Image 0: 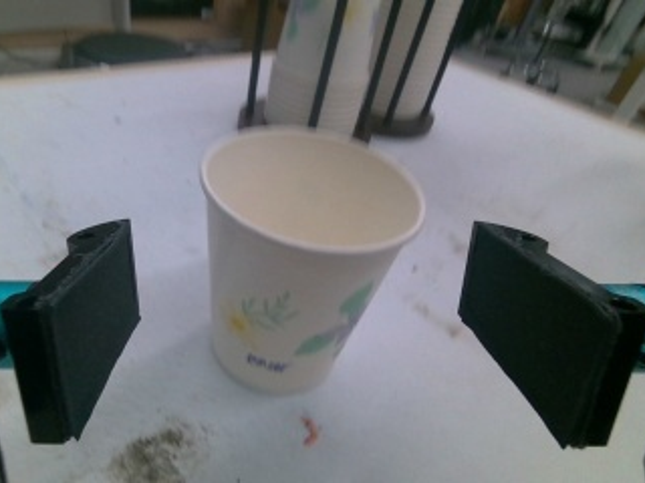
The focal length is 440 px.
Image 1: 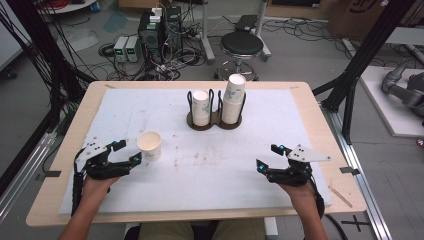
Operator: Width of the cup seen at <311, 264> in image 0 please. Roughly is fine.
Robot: Roughly 6 cm.
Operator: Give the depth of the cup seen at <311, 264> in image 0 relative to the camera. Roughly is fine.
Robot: Roughly 12 cm.
